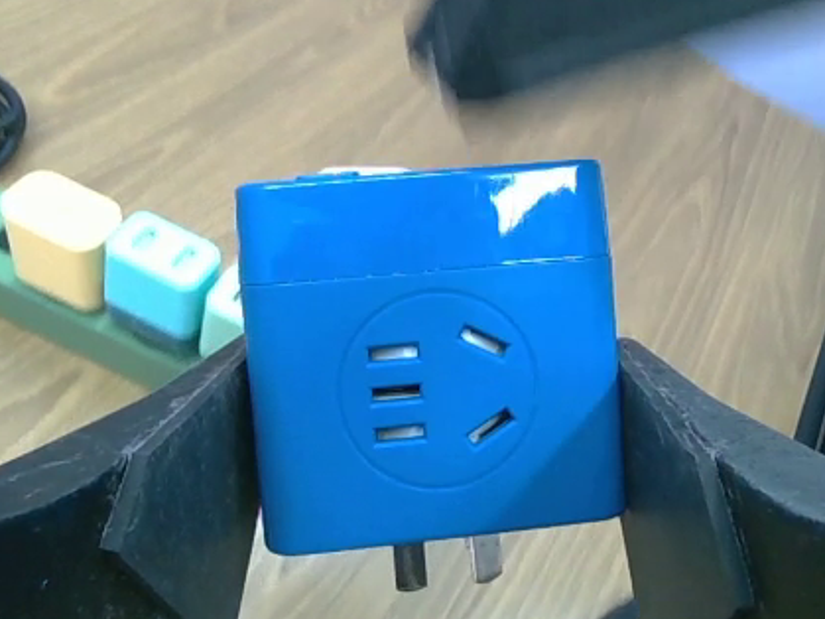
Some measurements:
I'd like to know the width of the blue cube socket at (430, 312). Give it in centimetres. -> 5.7 centimetres.
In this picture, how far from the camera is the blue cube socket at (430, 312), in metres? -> 0.118 metres.
